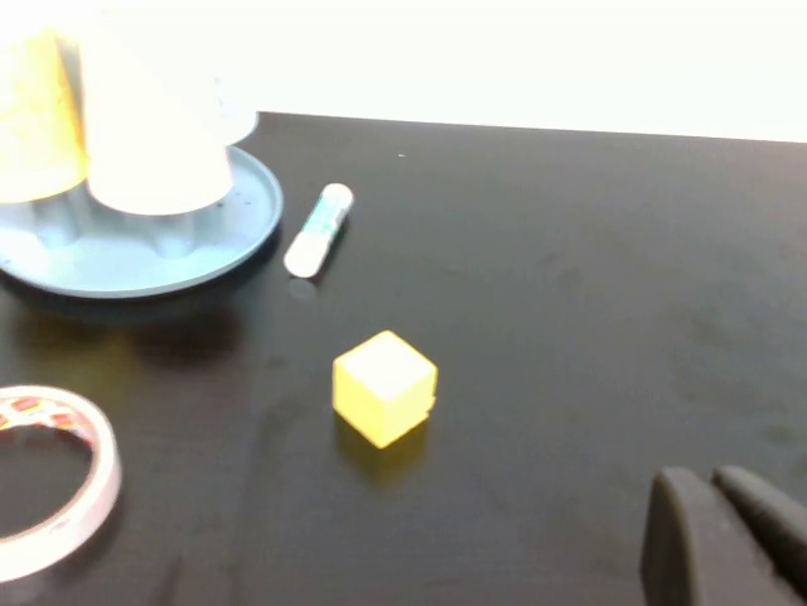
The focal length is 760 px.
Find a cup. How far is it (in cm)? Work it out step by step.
Position in the image: (43, 160)
Endpoints: (43, 29), (43, 197)
Apparent size = 197 - 29 = 168 px
Actual size ~ 9.1 cm
Depth = focal length * actual size / apparent size = 760 * 9.1 / 168 = 41.2 cm
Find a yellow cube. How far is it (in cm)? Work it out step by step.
Position in the image: (385, 384)
Endpoints: (349, 352), (420, 422)
Apparent size = sqrt((420 - 349)**2 + (422 - 352)**2) = 100 px
Actual size ~ 5.3 cm
Depth = focal length * actual size / apparent size = 760 * 5.3 / 100 = 40.3 cm
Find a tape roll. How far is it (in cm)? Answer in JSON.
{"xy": [32, 549], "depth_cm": 31.4}
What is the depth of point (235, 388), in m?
0.410
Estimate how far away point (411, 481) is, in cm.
37.2
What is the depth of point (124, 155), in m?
0.418
